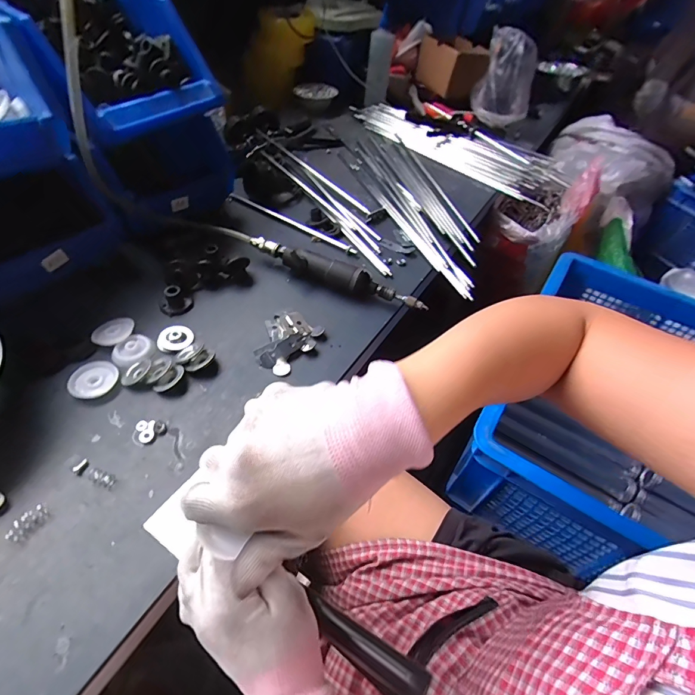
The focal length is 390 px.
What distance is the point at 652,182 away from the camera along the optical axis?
0.976 m

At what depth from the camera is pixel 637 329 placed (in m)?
0.284

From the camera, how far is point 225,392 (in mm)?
451

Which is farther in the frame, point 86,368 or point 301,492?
point 86,368

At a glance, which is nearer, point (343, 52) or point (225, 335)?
point (225, 335)

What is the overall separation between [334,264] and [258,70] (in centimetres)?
78.4

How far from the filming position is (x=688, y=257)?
1.020 m

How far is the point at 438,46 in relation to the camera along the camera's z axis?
3.533 feet

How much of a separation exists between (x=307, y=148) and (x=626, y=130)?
78.8 centimetres

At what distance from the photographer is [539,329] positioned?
0.945ft

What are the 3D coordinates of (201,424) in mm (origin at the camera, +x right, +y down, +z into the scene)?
(-158, 83, 421)

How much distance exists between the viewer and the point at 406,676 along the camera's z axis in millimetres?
242

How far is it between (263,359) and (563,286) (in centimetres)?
66.3

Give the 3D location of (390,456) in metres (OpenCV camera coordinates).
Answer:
(0.022, 0.057, 0.200)

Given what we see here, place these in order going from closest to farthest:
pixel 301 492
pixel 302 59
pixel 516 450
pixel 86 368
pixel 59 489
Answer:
pixel 301 492, pixel 59 489, pixel 86 368, pixel 516 450, pixel 302 59

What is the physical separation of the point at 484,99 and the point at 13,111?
1.052m

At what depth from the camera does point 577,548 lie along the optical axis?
54.0cm

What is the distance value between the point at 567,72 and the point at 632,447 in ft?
4.679

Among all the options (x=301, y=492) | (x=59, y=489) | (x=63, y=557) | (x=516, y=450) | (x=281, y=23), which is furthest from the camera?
(x=281, y=23)

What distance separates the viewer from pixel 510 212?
0.968m

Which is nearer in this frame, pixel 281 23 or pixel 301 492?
pixel 301 492

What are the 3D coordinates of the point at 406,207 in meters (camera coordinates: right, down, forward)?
(0.115, -0.272, 0.751)
